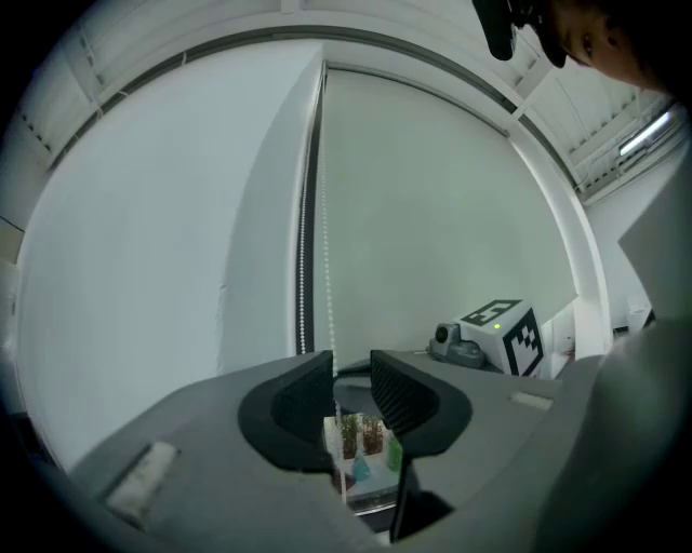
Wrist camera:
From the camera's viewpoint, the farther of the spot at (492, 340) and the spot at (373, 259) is the spot at (373, 259).
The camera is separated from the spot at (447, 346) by 0.140 m.
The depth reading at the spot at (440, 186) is 0.344 m.
